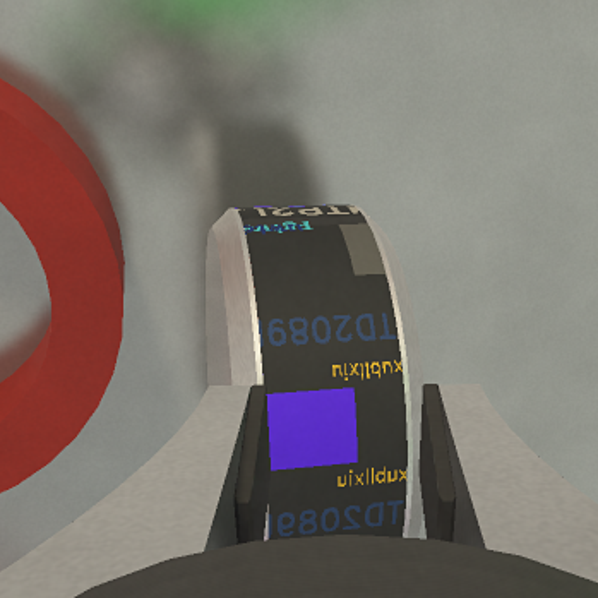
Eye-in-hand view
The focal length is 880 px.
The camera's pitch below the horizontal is 65 degrees.
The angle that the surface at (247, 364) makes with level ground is 58 degrees.
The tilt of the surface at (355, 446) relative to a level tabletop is 18 degrees.
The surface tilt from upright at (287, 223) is 4 degrees.
